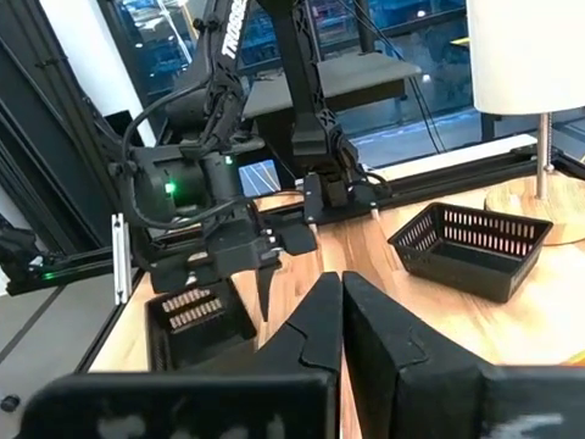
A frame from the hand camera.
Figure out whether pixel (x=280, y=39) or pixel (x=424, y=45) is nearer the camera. pixel (x=280, y=39)
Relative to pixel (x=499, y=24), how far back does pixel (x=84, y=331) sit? 175.3 cm
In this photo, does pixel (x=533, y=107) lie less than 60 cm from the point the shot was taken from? yes
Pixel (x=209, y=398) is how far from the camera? 3.5 cm
